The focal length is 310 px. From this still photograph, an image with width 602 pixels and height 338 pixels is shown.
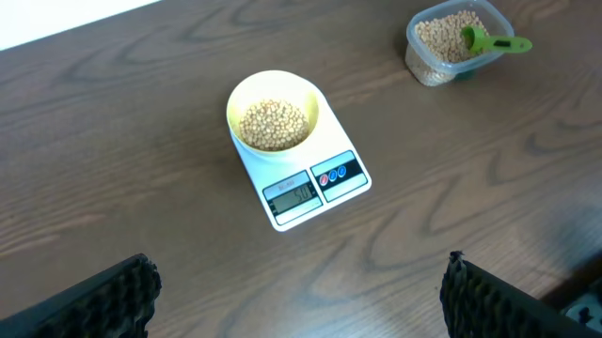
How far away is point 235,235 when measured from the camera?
41.0 cm

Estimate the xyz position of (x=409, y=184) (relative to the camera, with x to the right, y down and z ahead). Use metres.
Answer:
(0.156, 0.022, 0.449)

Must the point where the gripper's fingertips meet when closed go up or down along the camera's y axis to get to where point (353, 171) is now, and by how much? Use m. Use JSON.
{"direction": "up", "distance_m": 0.031}

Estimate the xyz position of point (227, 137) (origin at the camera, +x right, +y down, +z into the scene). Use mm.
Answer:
(-115, -48, 461)

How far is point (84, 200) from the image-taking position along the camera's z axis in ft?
1.366

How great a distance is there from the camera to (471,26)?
1.620ft

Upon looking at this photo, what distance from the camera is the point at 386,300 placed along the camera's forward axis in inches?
15.38

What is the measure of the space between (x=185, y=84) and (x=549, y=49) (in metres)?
0.653

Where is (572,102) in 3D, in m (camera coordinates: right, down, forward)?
(0.460, -0.114, 0.516)

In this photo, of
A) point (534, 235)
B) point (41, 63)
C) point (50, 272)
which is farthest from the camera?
point (41, 63)

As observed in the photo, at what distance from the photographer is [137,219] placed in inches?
16.18

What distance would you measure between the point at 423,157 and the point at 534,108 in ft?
0.742

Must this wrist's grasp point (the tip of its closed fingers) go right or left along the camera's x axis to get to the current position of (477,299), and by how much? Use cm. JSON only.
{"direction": "right", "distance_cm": 4.8}

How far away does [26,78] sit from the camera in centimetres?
48.0

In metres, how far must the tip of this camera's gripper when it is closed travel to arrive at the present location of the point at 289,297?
0.319

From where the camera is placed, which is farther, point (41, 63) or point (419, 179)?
point (41, 63)

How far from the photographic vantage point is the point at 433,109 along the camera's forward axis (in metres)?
0.498

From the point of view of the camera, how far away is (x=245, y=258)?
40.0 cm

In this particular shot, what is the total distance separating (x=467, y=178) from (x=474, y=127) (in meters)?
0.093

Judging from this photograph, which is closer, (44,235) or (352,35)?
(44,235)

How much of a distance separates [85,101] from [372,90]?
0.456 meters

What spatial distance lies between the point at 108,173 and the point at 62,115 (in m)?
0.128

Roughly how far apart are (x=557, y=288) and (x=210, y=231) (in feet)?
1.553

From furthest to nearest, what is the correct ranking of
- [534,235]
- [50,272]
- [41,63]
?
1. [41,63]
2. [534,235]
3. [50,272]

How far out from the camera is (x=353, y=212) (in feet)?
1.408

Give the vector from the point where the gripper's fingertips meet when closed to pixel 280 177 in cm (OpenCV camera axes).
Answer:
(-3.0, -2.2, 32.4)

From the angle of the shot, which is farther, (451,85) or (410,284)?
(451,85)
